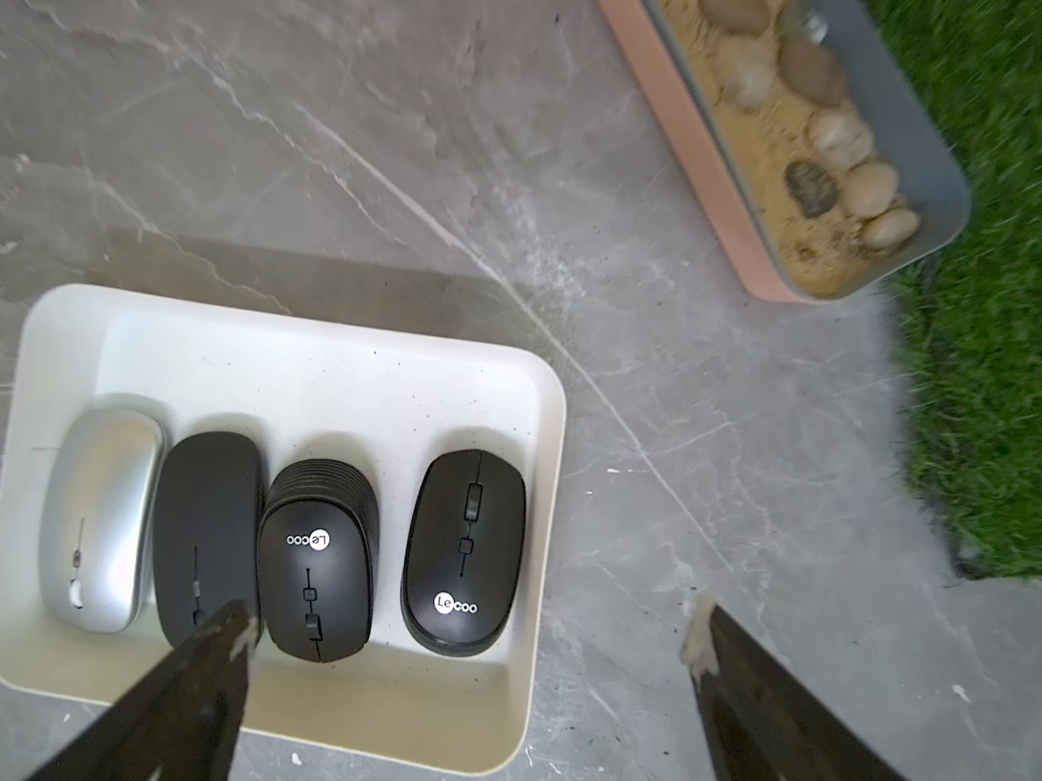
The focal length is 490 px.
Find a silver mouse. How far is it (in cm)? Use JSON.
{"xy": [113, 442], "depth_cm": 26.3}
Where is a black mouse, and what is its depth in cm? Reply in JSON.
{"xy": [463, 557], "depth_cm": 24.1}
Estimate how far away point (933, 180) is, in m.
0.228
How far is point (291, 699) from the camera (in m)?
0.259
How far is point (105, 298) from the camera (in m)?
0.262
